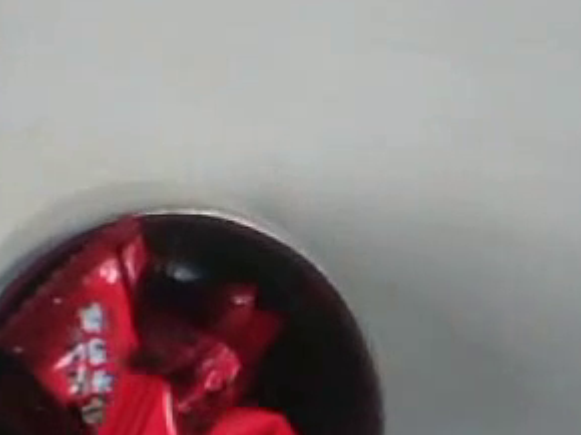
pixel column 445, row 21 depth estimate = 234 millimetres
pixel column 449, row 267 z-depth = 236 millimetres
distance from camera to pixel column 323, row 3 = 227 millimetres
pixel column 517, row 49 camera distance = 238 millimetres
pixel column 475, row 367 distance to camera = 238 millimetres
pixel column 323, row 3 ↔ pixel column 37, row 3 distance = 64 millimetres
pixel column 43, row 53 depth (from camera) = 213 millimetres
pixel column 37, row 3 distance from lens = 212 millimetres
